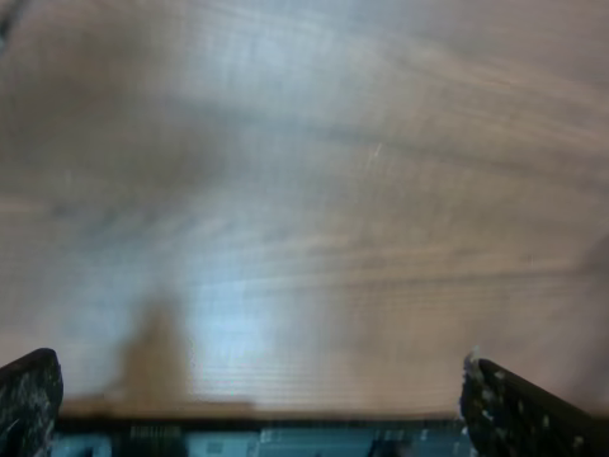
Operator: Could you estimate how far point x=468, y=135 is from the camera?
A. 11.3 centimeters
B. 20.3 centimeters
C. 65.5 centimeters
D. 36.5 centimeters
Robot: D
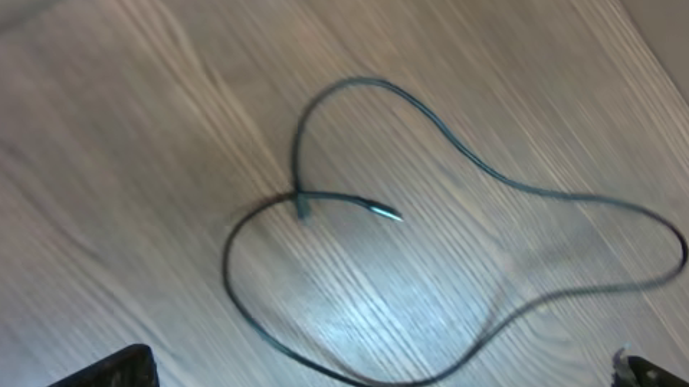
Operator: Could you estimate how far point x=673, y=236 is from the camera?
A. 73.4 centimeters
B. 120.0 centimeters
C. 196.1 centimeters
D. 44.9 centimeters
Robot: D
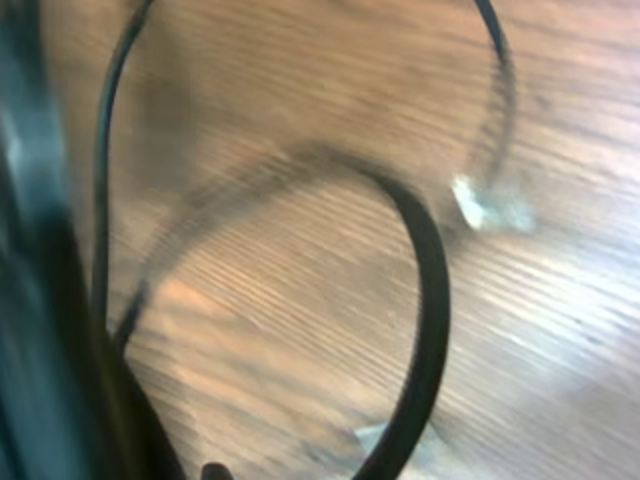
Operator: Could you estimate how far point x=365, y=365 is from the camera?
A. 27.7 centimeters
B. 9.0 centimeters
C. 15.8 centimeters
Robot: A
